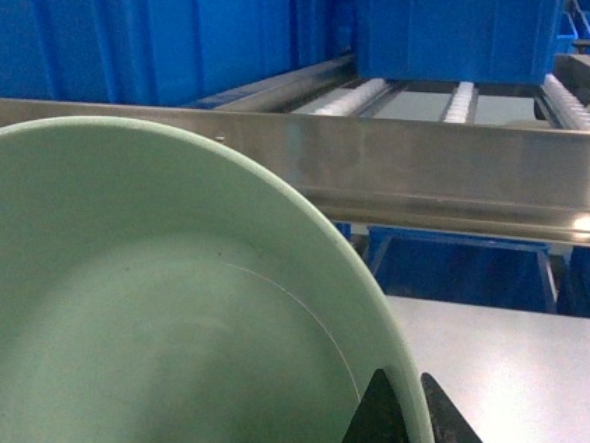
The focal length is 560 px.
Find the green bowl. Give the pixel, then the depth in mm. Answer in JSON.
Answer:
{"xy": [133, 378], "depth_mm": 130}

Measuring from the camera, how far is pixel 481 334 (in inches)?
20.45

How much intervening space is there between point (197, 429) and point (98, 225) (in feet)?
0.159

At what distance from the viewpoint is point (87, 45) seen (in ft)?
1.880

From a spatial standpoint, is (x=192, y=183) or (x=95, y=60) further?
(x=95, y=60)

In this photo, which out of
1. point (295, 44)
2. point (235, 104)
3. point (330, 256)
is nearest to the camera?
point (330, 256)

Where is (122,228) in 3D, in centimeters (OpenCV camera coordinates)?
(-3.6, 0.2, 12.0)

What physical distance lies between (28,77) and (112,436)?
567 millimetres

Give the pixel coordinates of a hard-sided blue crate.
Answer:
(453,20)

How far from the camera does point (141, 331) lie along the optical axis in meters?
0.130

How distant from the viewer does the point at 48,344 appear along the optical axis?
0.437 feet

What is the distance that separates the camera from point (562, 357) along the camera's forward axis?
1.581 ft

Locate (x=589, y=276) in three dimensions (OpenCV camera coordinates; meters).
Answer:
(0.503, 0.093, 0.909)

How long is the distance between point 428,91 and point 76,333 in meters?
0.927

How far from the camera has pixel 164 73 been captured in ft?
1.979

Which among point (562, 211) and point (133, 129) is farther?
point (562, 211)

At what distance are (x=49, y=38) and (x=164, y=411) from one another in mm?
549

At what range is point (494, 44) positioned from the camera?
90.9cm

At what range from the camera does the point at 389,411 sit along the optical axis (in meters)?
0.079
